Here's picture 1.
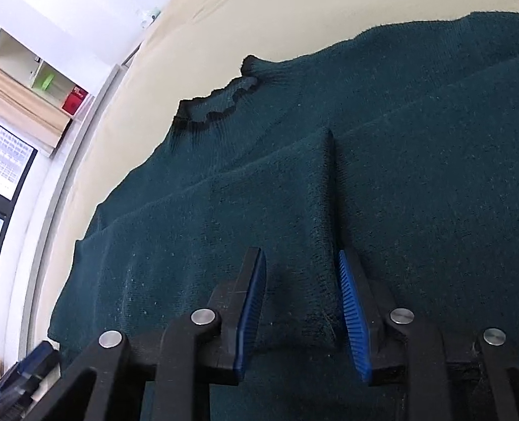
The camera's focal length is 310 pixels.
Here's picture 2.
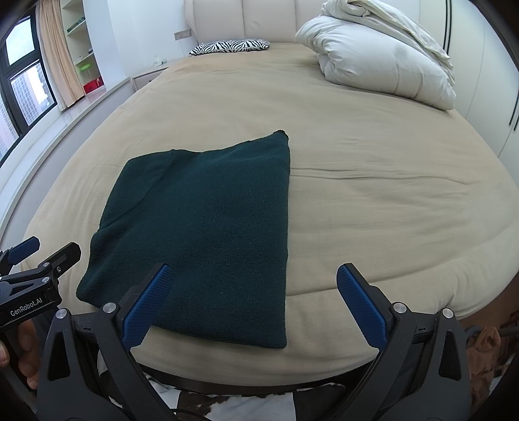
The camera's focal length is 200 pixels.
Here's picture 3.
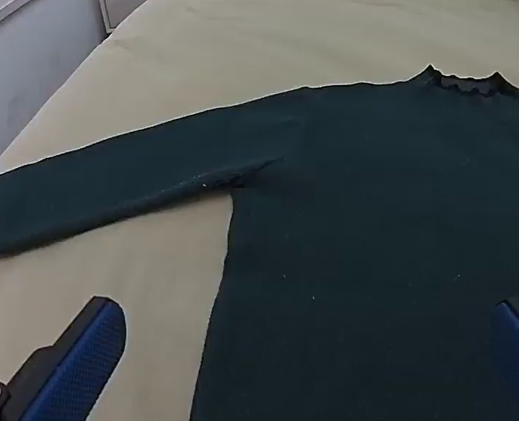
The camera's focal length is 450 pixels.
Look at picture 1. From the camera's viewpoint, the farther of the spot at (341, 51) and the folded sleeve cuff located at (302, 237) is the spot at (341, 51).
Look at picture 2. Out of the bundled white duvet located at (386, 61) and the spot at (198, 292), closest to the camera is the spot at (198, 292).
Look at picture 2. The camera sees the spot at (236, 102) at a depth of 614 millimeters.
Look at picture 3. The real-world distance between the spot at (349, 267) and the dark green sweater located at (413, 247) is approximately 50 millimeters.
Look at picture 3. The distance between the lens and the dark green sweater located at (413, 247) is 306 millimeters.
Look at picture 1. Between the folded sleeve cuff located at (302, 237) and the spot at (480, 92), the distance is 103 millimeters.
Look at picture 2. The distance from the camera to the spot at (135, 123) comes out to 600 millimeters.
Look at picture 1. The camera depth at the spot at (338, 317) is 111 millimeters.
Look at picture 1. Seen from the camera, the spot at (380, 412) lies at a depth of 88 millimeters.
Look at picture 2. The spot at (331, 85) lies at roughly 710 millimeters from the camera.
